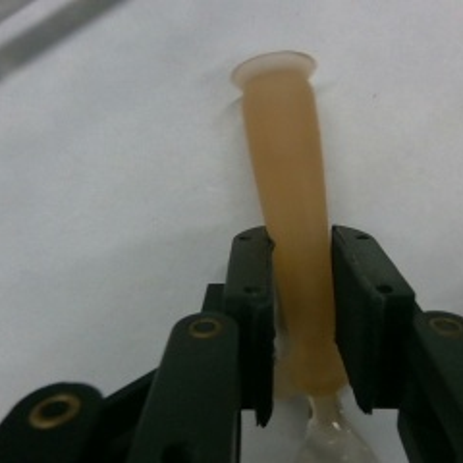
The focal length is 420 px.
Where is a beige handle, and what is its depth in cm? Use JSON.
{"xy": [271, 78], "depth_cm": 9.7}
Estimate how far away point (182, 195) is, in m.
0.111
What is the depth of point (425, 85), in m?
0.115
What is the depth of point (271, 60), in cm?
11.3
